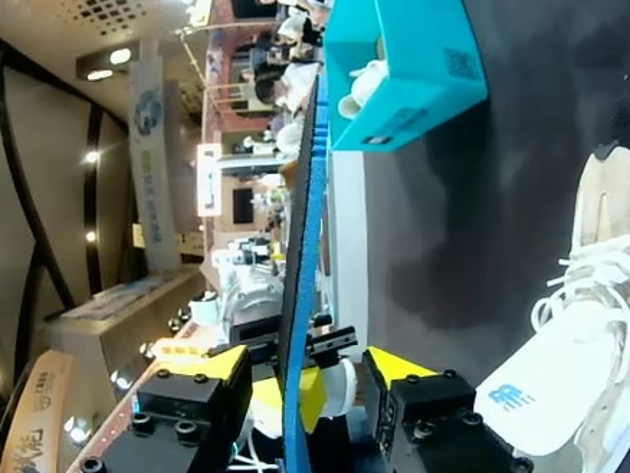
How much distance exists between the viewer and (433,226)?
1.638 feet

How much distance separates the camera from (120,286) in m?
6.357

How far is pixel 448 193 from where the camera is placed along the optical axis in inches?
17.46

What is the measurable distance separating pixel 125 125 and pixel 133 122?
1.095m

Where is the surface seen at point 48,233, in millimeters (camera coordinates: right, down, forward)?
(-5463, -73, 4413)

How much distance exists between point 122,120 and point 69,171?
2116 millimetres

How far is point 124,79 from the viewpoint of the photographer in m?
5.223

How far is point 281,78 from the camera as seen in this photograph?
84.77 inches

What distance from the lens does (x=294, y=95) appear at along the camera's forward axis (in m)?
2.177

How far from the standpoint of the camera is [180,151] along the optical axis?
6.376 meters

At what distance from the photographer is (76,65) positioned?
14.631 ft

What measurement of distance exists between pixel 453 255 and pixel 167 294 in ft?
22.424

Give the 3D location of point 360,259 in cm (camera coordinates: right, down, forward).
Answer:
(20.8, 10.5, 137.8)

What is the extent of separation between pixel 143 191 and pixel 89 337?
3719 mm

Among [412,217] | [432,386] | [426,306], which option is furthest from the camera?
[412,217]

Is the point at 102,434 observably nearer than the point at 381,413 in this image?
No

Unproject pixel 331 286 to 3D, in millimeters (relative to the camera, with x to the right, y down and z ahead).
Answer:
(78, 235, 1403)

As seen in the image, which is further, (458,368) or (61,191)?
(61,191)

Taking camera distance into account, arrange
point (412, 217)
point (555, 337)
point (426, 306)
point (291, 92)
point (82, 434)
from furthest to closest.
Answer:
point (82, 434), point (291, 92), point (412, 217), point (426, 306), point (555, 337)

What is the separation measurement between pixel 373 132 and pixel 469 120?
18.1cm

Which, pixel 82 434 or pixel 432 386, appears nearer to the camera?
pixel 432 386

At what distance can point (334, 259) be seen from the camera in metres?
1.382

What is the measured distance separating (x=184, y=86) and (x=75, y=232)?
418.7 cm
